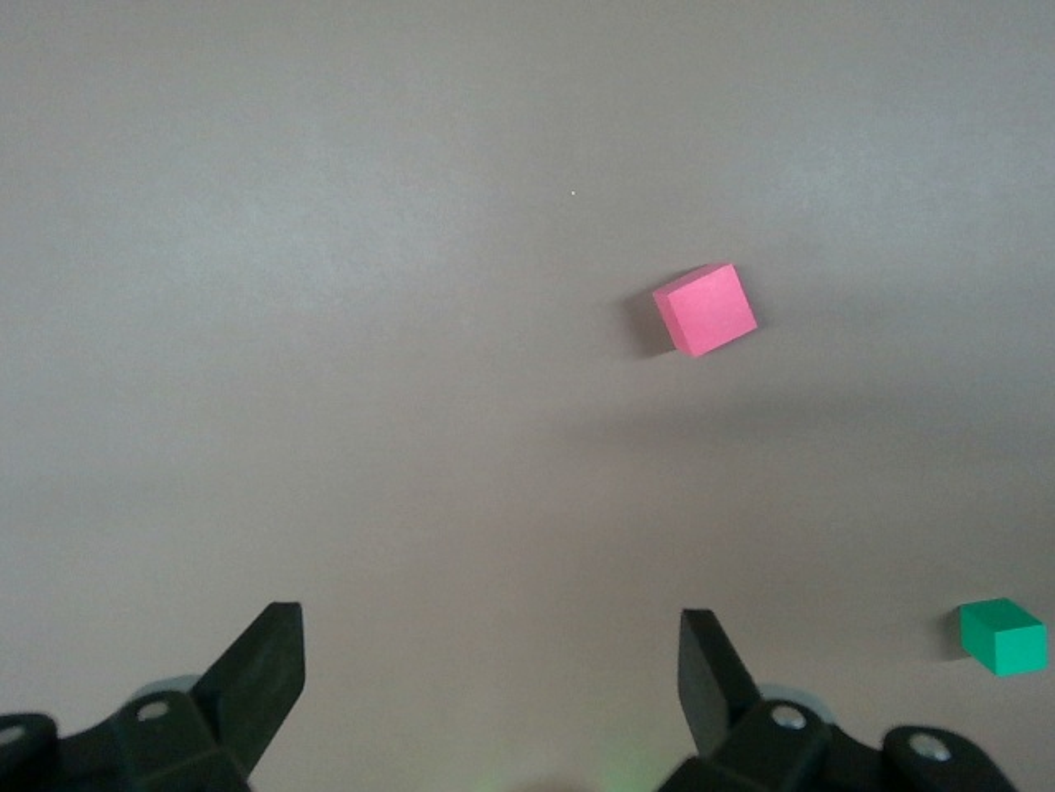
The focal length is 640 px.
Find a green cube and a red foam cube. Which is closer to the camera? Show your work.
Green cube: at (1006, 639), depth: about 60.8 cm
Red foam cube: at (704, 306), depth: about 53.0 cm
Depths: 53.0 < 60.8
Closer to the camera: red foam cube
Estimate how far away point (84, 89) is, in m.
0.543
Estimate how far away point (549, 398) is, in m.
0.605
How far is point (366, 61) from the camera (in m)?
0.542
